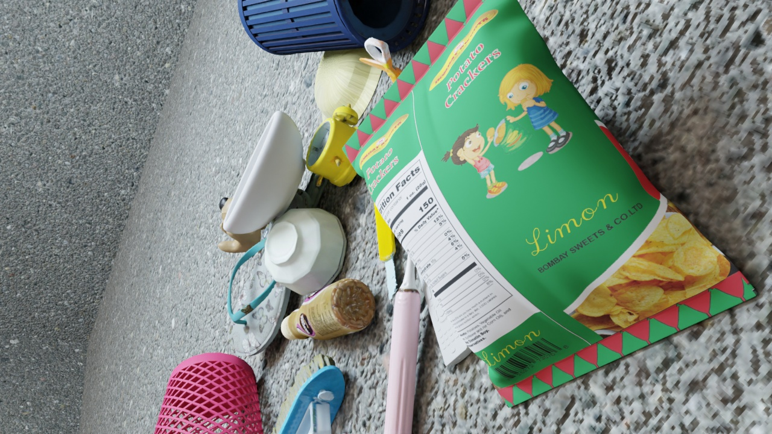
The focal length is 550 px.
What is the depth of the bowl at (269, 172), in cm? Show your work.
Edge pixels: (291, 118), (234, 233)
Real span ≈ 17.5 cm
Span in the image = sqrt((291 - 234)^2 + (233 - 118)^2) = 128 px
Depth = focal length * real span / span in the image = 550 * 17.5 / 128 = 75.2 cm
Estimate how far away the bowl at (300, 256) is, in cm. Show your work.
Edge pixels: (305, 208), (305, 295)
Real span ≈ 11.2 cm
Span in the image = 295 - 208 = 87 px
Depth = focal length * real span / span in the image = 550 * 11.2 / 87 = 70.8 cm
